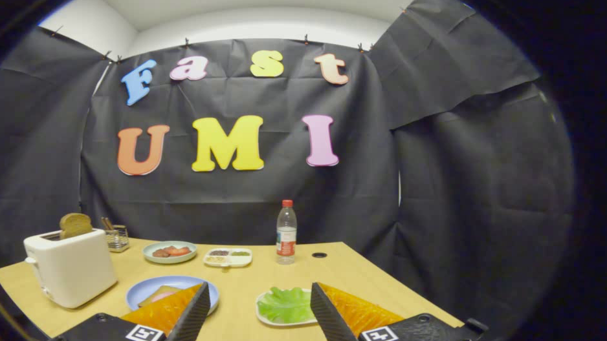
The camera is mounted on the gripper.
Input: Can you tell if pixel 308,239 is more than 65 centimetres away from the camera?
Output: Yes
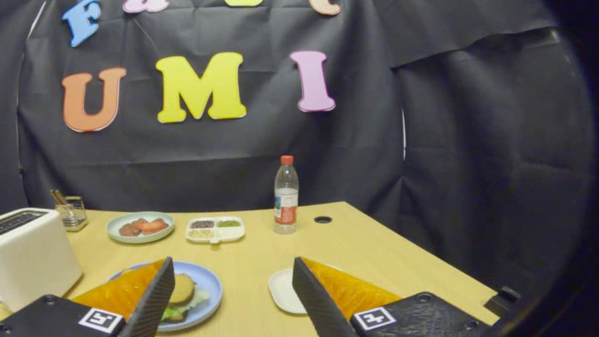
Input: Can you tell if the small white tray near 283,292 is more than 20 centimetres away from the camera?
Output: Yes
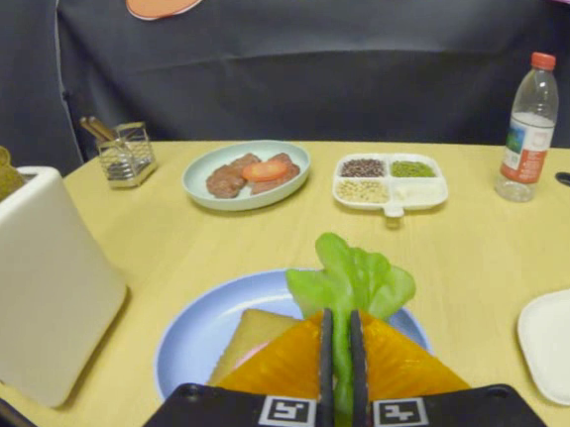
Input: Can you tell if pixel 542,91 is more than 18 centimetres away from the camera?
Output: Yes
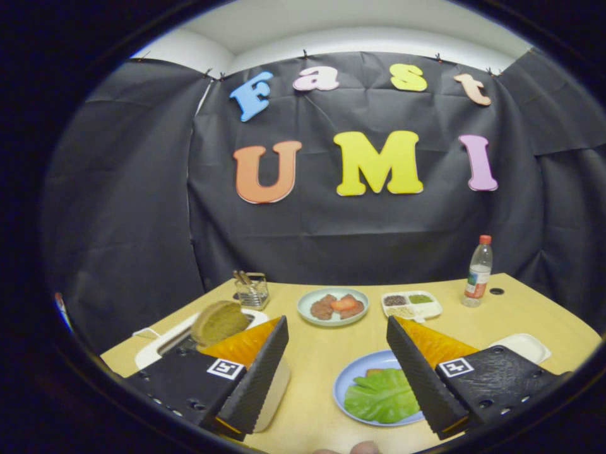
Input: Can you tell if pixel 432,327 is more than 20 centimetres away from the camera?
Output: Yes
